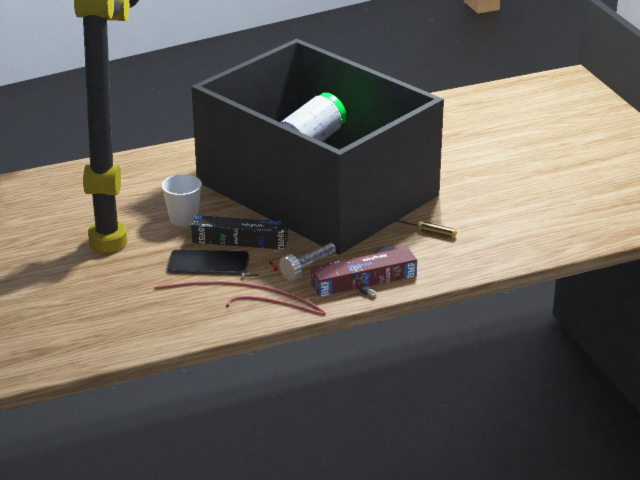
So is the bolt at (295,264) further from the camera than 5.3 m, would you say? No.
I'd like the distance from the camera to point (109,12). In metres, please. 2.66 m.
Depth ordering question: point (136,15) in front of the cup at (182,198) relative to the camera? No.
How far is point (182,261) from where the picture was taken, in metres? 2.81 m.
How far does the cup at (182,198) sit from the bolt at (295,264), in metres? 0.29 m.
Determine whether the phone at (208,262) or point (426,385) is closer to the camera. The phone at (208,262).
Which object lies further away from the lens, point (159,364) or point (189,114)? Point (189,114).
